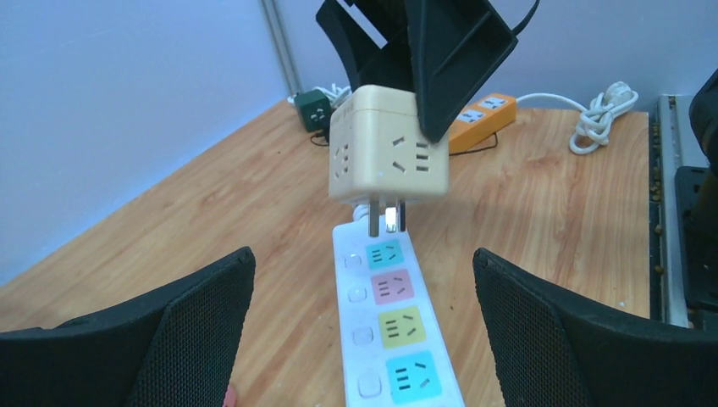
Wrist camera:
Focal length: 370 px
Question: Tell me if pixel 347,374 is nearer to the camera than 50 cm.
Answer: Yes.

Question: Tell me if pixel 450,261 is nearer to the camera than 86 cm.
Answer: Yes.

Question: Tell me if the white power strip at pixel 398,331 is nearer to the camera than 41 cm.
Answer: Yes.

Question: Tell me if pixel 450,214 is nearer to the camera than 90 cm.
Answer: Yes.

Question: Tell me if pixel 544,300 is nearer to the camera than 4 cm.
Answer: No.

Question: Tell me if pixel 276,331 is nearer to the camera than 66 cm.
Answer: Yes.

